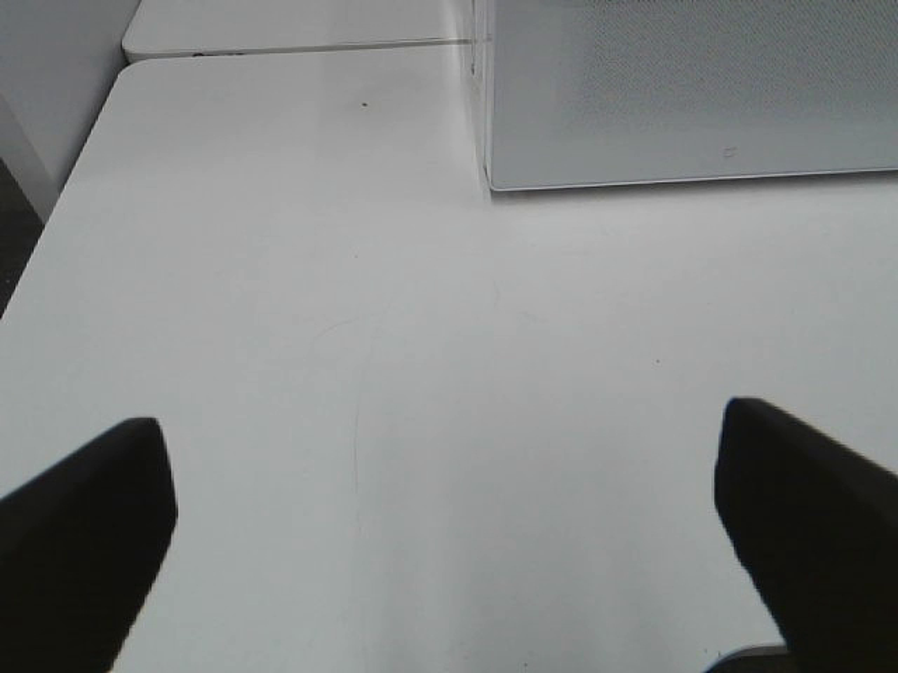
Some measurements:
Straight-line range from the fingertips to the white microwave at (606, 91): 16.0 in.
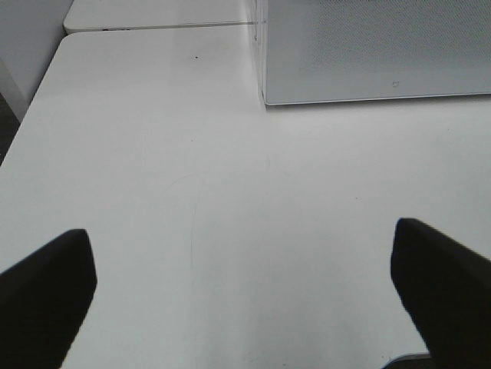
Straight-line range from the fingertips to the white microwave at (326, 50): 15.9 in.
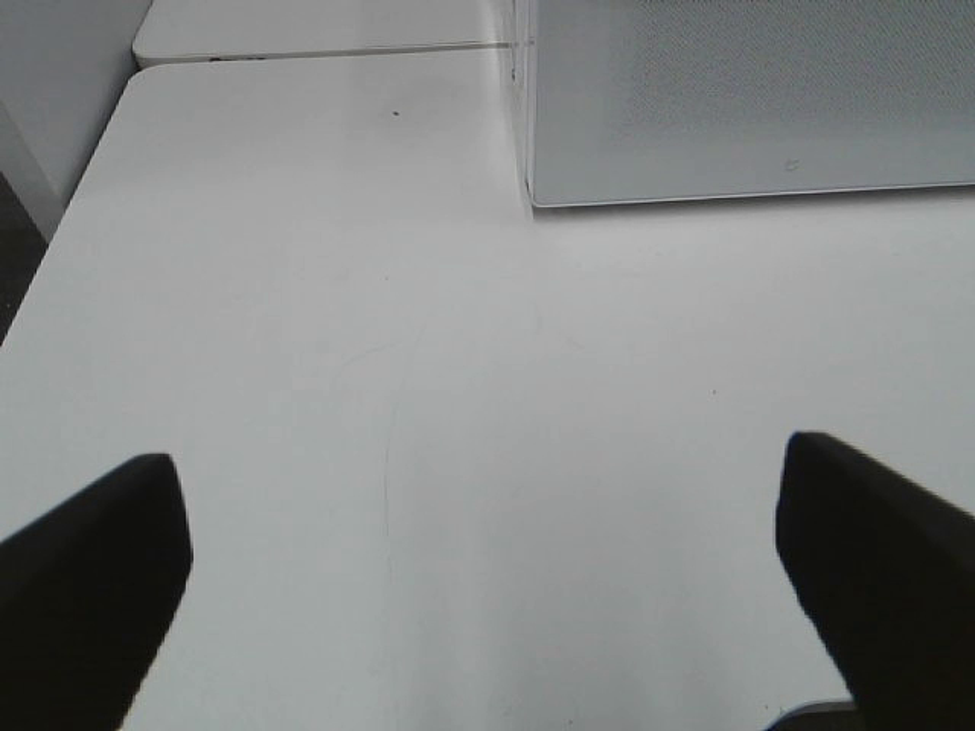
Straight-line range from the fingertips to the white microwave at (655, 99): 15.9 in.
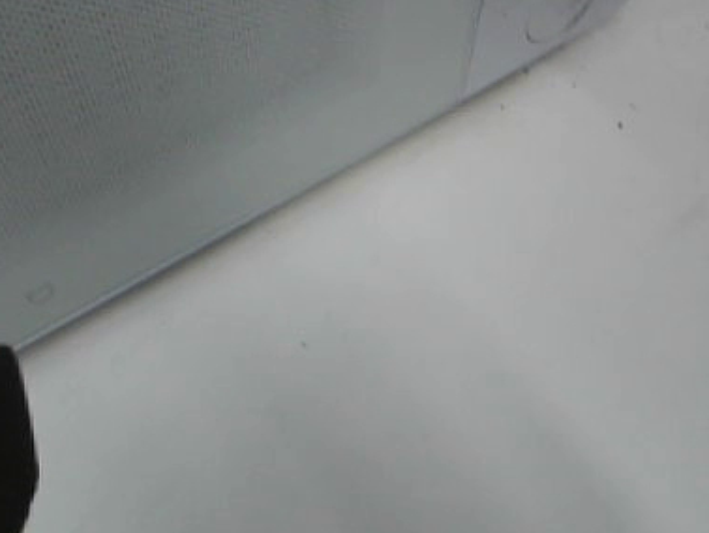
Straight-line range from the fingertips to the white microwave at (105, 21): 6.3 in.
